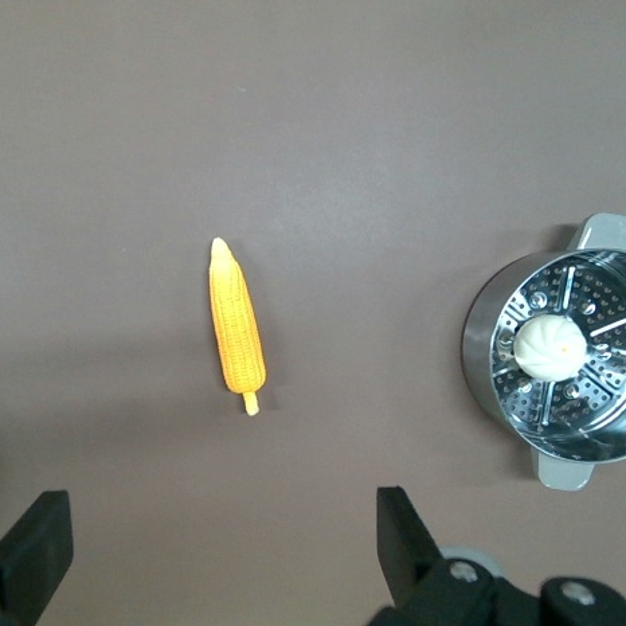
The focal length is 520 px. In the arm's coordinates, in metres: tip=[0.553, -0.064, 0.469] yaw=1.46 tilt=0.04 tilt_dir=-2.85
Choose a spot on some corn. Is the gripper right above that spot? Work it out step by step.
Corn: pixel (239, 349)
Going straight down, the gripper lands at: (253, 330)
Offset right in the image ≈ -0.016 m
Offset up in the image ≈ -0.021 m
Image right, in the arm's axes = (cos(yaw), sin(yaw)) = (cos(1.46), sin(1.46)) = (0.111, 0.994)
Image up, in the arm's axes = (-sin(yaw), cos(yaw)) = (-0.994, 0.111)
Move = offset right × image right + offset up × image up = -0.016 × (0.111, 0.994) + (-0.021) × (-0.994, 0.111) = (0.019, -0.018) m
Goal = tip + move = (0.553, -0.064) + (0.019, -0.018) = (0.572, -0.082) m
Length of the move = √(0.019² + (-0.018)²) = 0.026 m
Lined up (within 0.02 m)? 0.026 ≥ 0.02, so no
